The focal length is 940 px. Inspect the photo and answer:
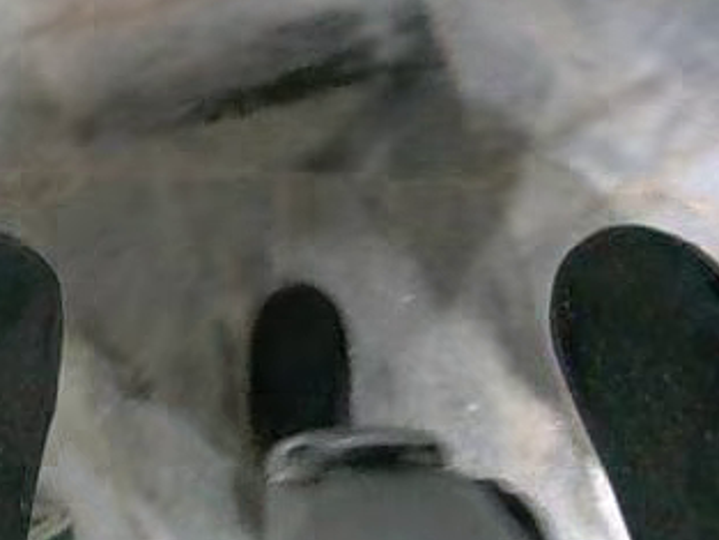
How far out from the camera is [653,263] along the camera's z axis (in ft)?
0.308

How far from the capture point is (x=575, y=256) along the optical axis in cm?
10.5

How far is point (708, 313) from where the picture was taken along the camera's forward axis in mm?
83

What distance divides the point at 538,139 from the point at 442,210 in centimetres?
8.2

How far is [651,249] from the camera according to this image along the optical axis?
97 mm

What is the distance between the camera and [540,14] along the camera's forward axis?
65.1 cm

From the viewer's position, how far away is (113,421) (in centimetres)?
63.4

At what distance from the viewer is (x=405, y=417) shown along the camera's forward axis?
2.135ft

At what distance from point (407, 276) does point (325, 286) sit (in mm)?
57

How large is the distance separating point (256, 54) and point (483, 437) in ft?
0.999

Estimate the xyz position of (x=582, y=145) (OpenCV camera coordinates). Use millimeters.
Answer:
(151, -86, 657)

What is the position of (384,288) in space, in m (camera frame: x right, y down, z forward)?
(0.016, 0.012, 0.647)

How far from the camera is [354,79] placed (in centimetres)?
64.1

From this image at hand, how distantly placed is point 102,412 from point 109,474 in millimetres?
43

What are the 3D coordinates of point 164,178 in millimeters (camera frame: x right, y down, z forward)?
(-135, -63, 632)

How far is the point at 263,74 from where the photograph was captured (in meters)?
0.635

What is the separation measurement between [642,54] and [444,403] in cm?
27.5

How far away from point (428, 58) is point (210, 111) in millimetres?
154
